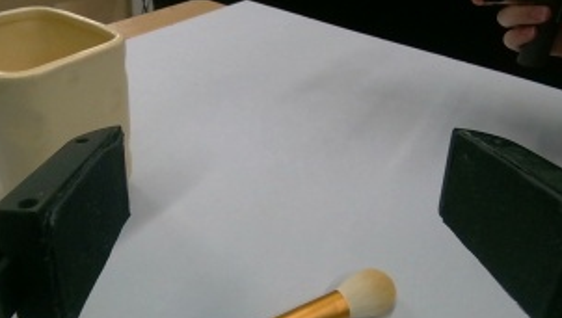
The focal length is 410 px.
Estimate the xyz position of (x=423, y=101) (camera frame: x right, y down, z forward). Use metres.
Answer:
(0.159, -0.066, 0.471)

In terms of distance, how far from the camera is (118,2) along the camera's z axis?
1.83 m

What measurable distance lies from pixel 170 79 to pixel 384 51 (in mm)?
311

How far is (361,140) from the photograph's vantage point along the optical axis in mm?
386

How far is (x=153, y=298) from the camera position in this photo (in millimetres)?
219

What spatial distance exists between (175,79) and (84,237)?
37.7 cm

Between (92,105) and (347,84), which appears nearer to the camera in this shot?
(92,105)

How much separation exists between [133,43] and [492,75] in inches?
18.53

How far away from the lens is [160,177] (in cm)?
29.9

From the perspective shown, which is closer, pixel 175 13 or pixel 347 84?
pixel 347 84

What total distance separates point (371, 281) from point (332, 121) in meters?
0.20

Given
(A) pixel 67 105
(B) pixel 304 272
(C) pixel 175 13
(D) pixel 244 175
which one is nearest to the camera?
(A) pixel 67 105

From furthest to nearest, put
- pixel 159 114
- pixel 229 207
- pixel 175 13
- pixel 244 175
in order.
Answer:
pixel 175 13
pixel 159 114
pixel 244 175
pixel 229 207

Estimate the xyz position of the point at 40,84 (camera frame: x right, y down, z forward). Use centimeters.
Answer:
(-11.2, -3.5, 17.7)

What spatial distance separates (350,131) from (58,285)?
0.35m

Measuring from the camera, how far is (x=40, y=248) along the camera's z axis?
0.06 metres

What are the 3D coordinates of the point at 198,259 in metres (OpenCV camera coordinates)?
(-0.051, 0.061, 0.246)

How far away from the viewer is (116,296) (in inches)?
8.49

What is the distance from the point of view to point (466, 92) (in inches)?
19.86

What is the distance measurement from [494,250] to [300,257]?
193mm

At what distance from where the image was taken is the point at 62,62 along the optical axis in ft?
0.61

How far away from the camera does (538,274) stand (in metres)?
0.07
